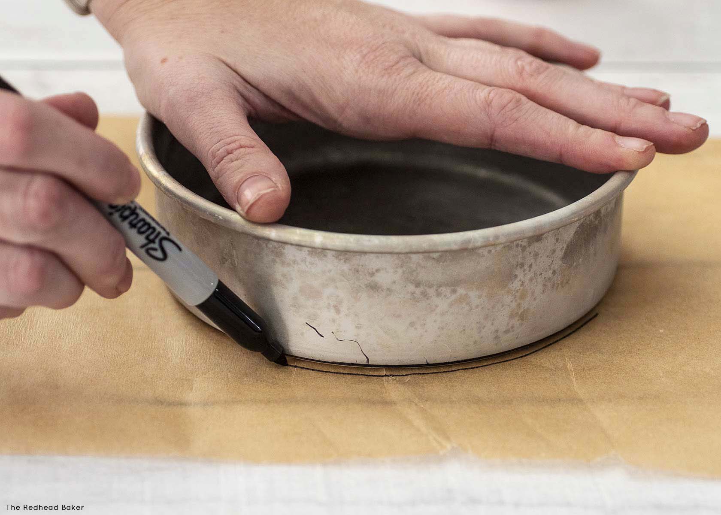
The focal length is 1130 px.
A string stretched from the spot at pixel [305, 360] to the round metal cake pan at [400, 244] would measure 6cm.
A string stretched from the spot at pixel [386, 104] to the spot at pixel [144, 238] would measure 12cm.
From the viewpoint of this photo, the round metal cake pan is 35cm away.
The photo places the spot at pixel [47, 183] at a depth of 31cm.
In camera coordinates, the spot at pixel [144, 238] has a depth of 34cm.
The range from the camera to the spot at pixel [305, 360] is 39cm.
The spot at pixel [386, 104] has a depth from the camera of 43cm.
